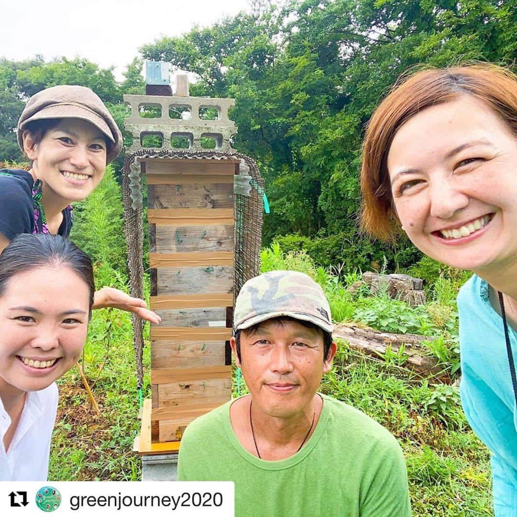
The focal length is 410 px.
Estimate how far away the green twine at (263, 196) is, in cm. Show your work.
Endpoints: (251, 176), (269, 213)
True size ≈ 23.8 cm
Size in pixels = √((269 - 251)² + (213 - 176)²) = 41 px
Distance from the camera = focal length × true size / size in pixels = 410 × 23.8 / 41 = 238.0 cm
